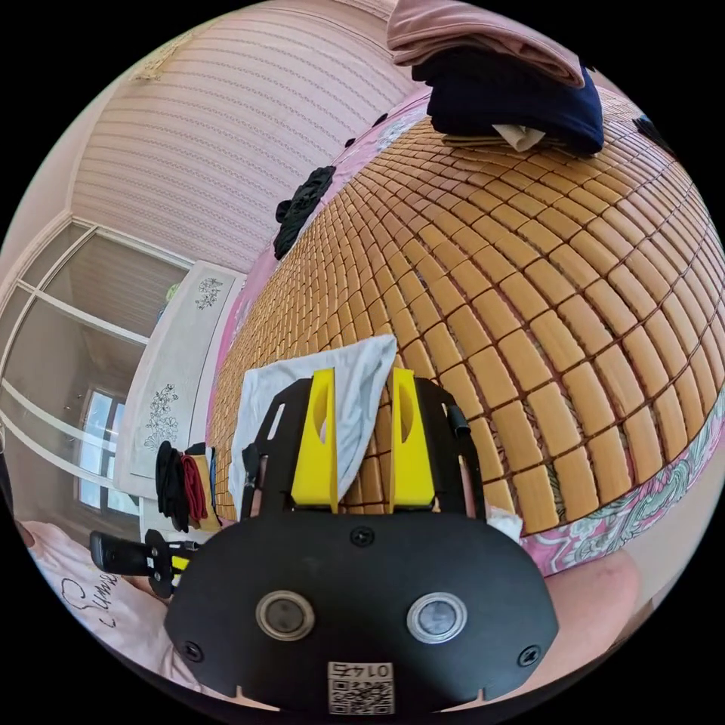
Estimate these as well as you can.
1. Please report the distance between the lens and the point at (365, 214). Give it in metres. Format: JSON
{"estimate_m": 0.320}
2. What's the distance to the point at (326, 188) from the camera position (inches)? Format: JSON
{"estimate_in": 26.5}
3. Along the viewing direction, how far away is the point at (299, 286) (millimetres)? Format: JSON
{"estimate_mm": 444}
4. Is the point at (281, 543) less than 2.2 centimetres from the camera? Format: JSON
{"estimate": false}
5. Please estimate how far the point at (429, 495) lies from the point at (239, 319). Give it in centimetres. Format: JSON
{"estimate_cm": 137.0}
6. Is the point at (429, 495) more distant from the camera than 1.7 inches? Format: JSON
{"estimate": true}
